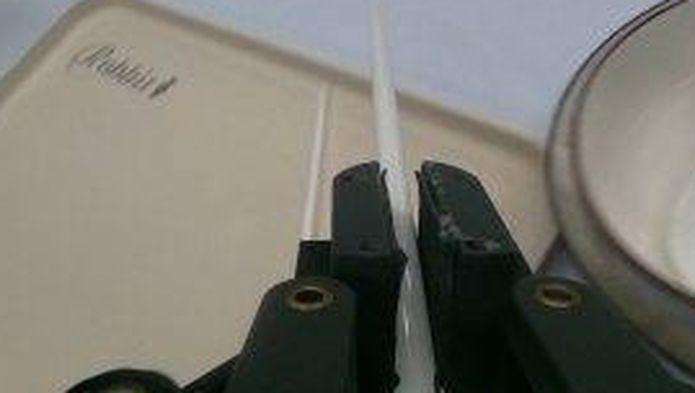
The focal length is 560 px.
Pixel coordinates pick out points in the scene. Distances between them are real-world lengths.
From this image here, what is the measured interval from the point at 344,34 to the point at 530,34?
0.104 metres

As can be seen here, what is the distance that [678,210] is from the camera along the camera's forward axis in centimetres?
18.6

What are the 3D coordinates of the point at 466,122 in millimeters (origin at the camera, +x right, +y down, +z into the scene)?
(55, -33, 258)

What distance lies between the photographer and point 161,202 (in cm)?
30.6

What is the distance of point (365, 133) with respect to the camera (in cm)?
28.2

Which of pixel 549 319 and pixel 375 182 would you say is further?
pixel 375 182

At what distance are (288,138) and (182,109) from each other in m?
0.081

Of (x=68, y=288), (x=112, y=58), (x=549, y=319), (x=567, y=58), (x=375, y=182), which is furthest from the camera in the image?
(x=112, y=58)

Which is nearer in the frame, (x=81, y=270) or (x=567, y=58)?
(x=567, y=58)

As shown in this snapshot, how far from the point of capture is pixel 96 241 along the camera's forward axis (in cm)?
30.8

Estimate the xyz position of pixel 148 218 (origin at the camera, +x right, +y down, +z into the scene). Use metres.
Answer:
(-0.106, 0.012, 0.303)

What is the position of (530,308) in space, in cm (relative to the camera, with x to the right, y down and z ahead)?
(2.4, 1.5, 7.1)

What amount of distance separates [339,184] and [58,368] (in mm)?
234

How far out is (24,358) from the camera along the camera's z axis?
283 mm

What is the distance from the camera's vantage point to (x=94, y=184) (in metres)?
0.332

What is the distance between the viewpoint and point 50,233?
0.324 metres

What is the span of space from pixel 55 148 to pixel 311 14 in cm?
18.1

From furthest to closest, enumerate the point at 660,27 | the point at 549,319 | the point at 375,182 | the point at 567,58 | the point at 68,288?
the point at 68,288
the point at 567,58
the point at 660,27
the point at 375,182
the point at 549,319

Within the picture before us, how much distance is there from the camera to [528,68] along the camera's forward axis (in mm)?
271

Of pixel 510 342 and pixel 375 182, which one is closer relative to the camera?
pixel 510 342

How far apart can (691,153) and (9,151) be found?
389mm

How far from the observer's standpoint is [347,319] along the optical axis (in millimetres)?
71

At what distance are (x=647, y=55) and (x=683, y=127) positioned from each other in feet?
0.100
